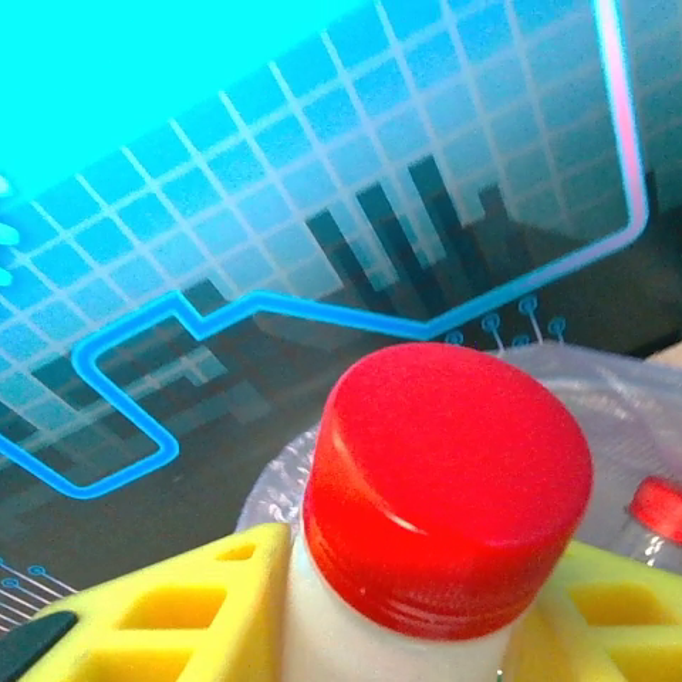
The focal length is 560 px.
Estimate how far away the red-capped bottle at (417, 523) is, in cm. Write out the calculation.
Real span ~ 2.9 cm
Endpoints: (305, 500), (561, 554)
Apparent span = sqrt((561 - 305)**2 + (554 - 500)**2) = 262 px
Distance from the camera = focal length * real span / apparent span = 560 * 2.9 / 262 = 6.2 cm
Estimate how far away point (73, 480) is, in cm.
53.4
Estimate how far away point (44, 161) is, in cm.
36.1
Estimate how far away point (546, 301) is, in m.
0.50
